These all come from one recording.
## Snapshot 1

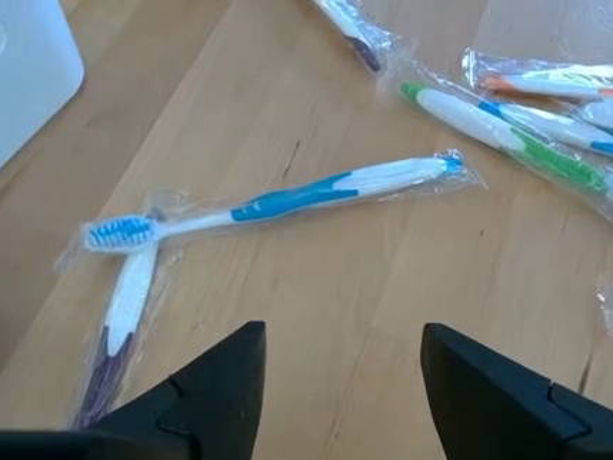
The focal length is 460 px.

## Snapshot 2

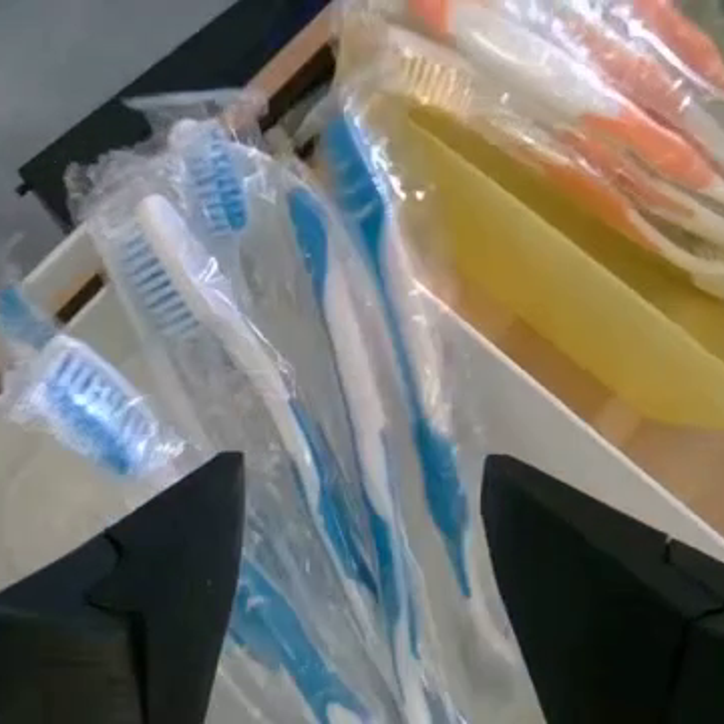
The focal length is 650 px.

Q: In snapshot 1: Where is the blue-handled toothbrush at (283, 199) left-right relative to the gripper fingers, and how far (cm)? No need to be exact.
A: Just about 2 centimeters left.
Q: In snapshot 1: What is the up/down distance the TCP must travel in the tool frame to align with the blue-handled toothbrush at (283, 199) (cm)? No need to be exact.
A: Moving 1 centimeter up aligns it.
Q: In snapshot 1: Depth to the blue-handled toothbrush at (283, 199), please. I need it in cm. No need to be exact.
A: That's 22 centimeters.
